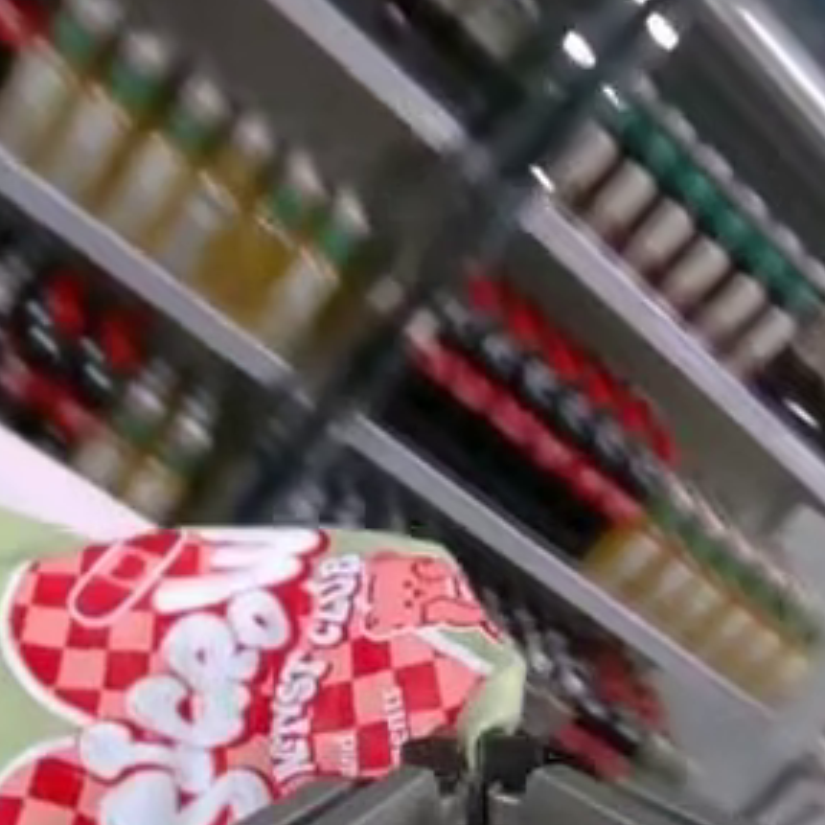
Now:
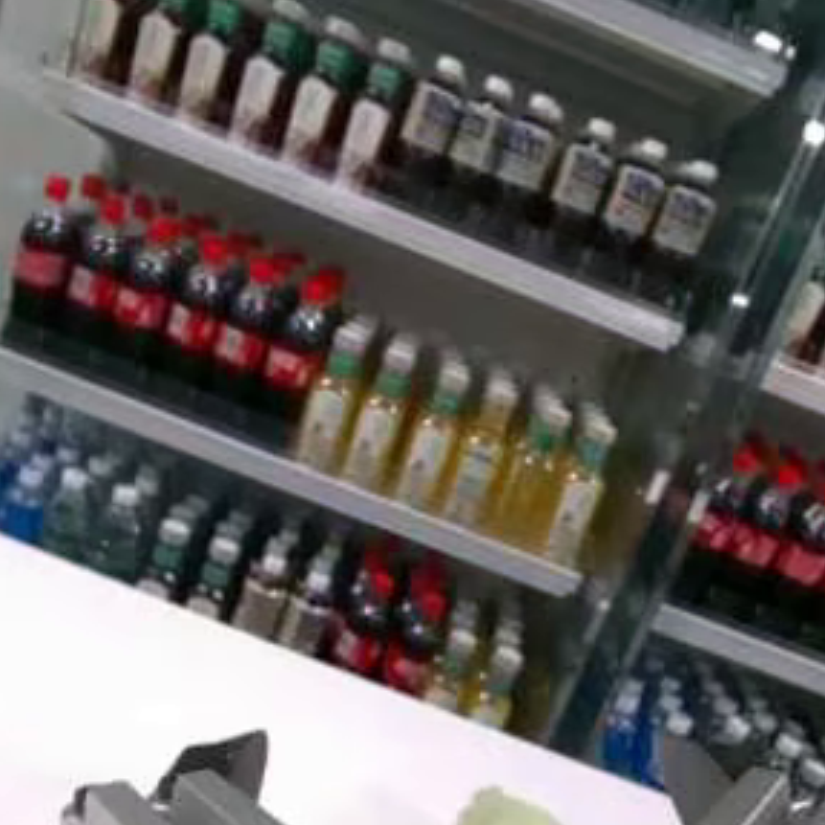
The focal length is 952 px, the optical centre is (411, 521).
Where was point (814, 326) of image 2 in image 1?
[597, 179]
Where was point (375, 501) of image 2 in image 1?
[82, 220]
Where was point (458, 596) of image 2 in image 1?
[153, 353]
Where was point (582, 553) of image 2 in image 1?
[299, 345]
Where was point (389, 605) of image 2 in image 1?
[71, 341]
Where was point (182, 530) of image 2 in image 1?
out of view
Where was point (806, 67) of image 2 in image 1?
out of view
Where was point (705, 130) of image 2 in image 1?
out of view
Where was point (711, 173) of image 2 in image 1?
out of view
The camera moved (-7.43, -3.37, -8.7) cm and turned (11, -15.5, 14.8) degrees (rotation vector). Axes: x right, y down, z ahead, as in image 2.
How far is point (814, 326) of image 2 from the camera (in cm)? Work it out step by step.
Match in image 1: (597, 179)
Lens distortion: small
Corrected for the turn = (597, 179) rotated by (-11, 15.5, -14.8) degrees = (789, 285)
Parallax in y = 285 − 326 = -41 px
Pixels from centre = 285 − 521 = -236 px
Depth = (focal length × move down − pixels from centre × move ahead) / parallax = (952 × (-3.37) − (-236) × (-8.7)) / (-41) = (-3208.24 − 2053.2) / (-41) = -5261.44 / (-41) = 128.3 cm
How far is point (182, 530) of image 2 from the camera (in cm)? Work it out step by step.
Match in image 1: out of view, so can't triangulate
Depth ≈ 132.0 cm
